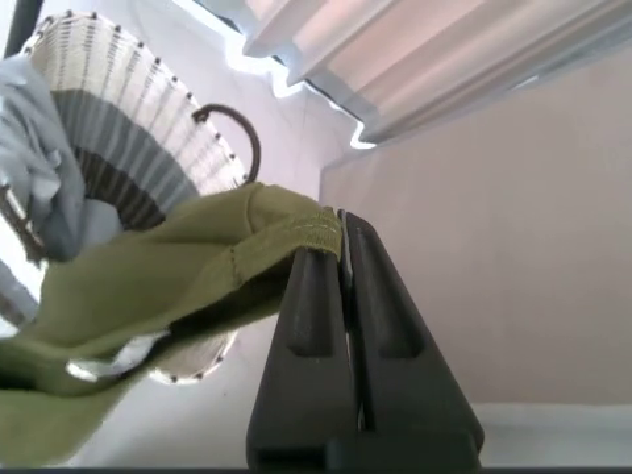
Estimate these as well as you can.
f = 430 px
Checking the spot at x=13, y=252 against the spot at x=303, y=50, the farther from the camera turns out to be the spot at x=303, y=50.
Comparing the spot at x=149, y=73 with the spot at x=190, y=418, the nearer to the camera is the spot at x=149, y=73.
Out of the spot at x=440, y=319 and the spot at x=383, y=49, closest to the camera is the spot at x=440, y=319.
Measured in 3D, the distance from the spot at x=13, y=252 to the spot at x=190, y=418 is 62 cm.
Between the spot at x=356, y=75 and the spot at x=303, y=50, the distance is 21 cm.
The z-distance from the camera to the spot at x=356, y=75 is 151 cm.
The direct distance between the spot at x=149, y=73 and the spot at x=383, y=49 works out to 96 cm.
